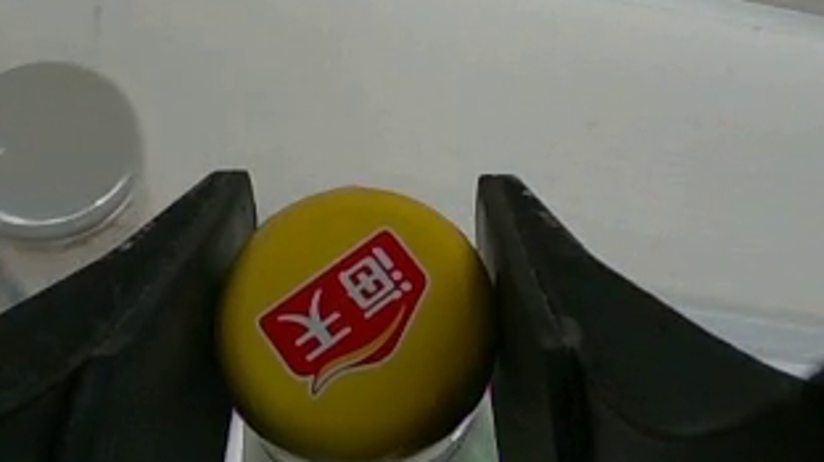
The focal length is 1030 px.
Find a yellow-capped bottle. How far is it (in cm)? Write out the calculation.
Position in the image: (357, 326)
Edges: (237, 403), (482, 399)
Size in pixels = √((482 − 237)² + (403 − 399)²) = 245 px
Physical size ≈ 2.7 cm
Distance from the camera = focal length × physical size / size in pixels = 1030 × 2.7 / 245 = 11.4 cm
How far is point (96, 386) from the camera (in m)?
0.077
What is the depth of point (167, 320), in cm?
9.7
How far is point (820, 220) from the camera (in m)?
0.525
